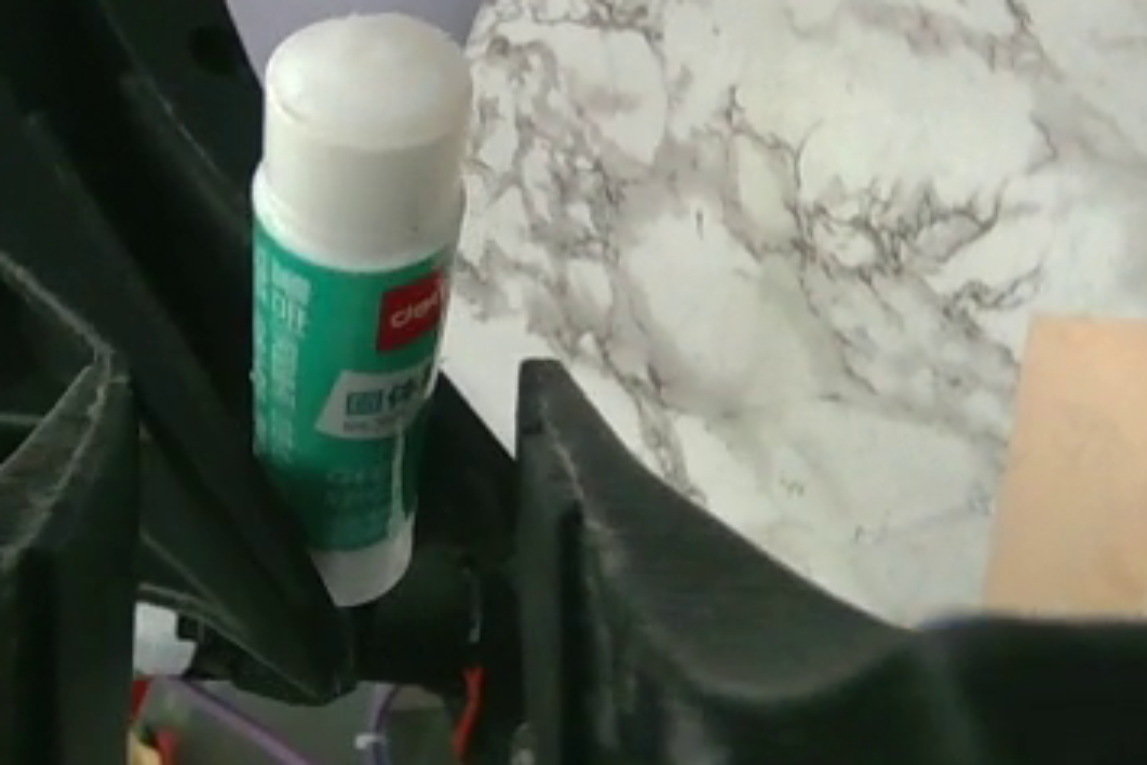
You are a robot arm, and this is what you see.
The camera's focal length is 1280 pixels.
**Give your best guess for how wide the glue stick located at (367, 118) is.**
1.8 centimeters

